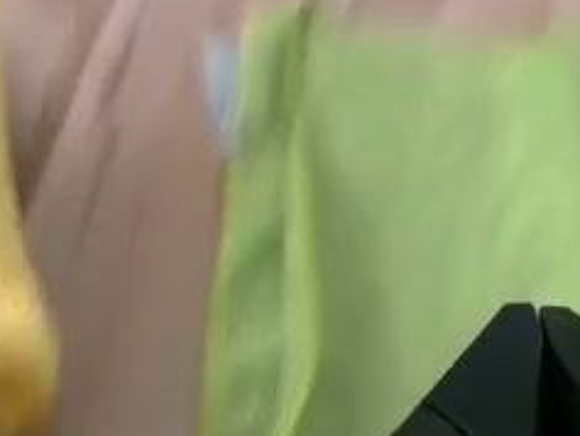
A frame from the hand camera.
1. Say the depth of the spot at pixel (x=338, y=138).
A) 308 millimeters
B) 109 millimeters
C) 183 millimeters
A
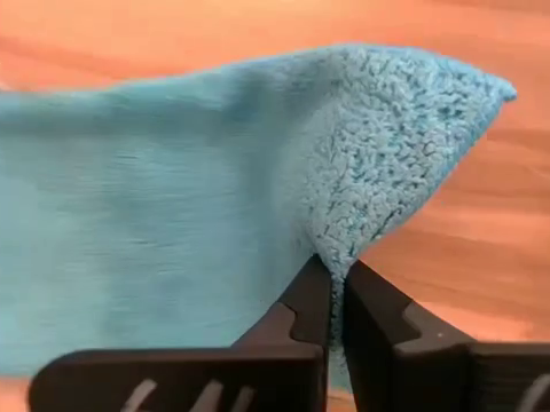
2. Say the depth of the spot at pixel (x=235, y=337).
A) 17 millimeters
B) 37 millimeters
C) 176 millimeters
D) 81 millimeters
C
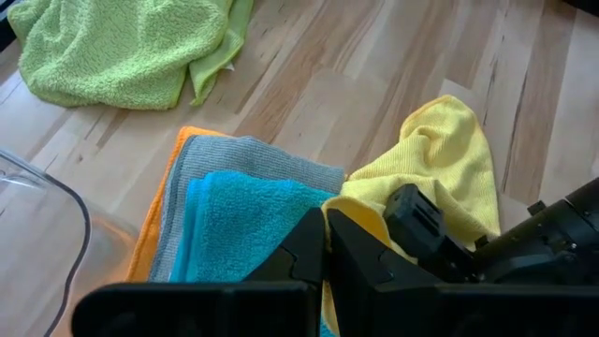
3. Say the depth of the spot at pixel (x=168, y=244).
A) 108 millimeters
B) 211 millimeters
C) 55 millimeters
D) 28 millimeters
B
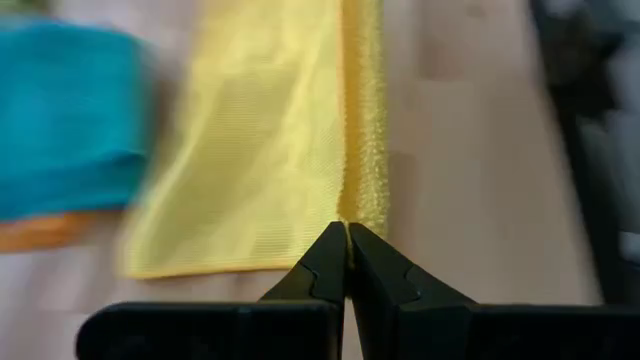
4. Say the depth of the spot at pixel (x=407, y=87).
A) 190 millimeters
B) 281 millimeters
B
